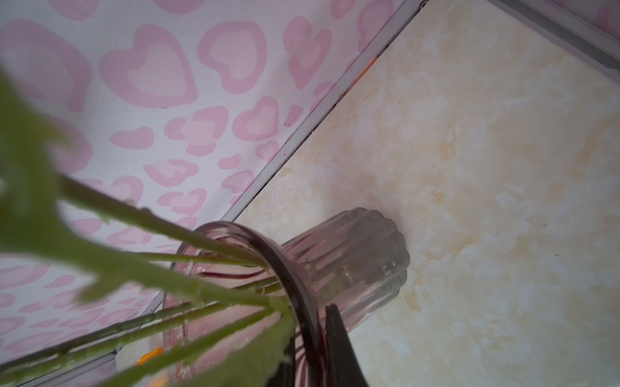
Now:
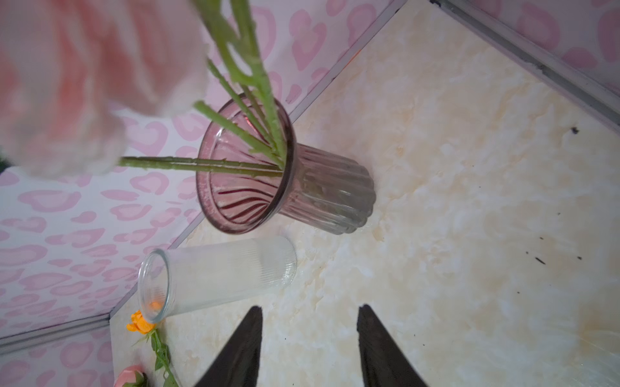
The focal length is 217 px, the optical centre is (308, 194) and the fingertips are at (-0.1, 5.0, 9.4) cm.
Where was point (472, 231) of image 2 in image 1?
[547, 313]
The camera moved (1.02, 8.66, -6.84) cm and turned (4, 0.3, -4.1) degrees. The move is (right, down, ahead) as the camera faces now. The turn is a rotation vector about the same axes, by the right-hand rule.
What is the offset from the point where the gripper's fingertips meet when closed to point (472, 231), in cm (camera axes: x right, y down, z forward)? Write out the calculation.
Match in image 1: (547, 313)
Lens distortion: small
With the camera's turn undone = (547, 313) rotated by (-4, -0.3, 4.1) degrees = (545, 351)
Shift in y = 351 - 231 = 120 px
Pixels from centre = 351 - 194 = 157 px
Depth = (focal length * move down - pixels from centre * move ahead) / shift = (217 * 8.66 - 157 * (-6.84)) / 120 = (1879.22 - (-1073.88)) / 120 = 2953.1 / 120 = 24.6 cm
Right of the camera ~ 18.7 cm
Down from the camera ~ 3.9 cm
Offset = (right, down, depth) - fingertips = (18.7, 3.9, 24.6) - (-0.1, 5.0, 9.4) = (18.8, -1.1, 15.2) cm
Would closing now pinch that exact spot? no
